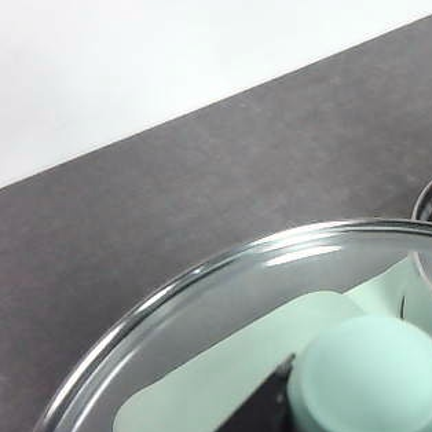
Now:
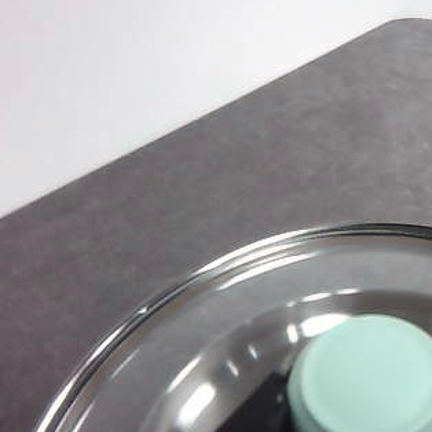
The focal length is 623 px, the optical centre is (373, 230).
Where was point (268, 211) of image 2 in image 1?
out of view
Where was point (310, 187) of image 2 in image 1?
out of view
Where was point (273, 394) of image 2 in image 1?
on the gripper
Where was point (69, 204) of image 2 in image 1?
[318, 77]
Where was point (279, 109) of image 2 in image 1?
out of view
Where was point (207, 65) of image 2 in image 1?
out of view
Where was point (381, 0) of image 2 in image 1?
out of view
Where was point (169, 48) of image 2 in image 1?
out of view
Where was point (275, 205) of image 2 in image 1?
out of view
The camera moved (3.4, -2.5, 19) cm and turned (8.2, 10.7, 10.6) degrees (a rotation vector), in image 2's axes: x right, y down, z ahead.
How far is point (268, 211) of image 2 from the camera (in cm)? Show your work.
Same point in image 1: out of view, so can't triangulate
Estimated depth ≈ 52.2 cm
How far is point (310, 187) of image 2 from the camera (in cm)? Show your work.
Same point in image 1: out of view, so can't triangulate
Estimated depth ≈ 55.1 cm
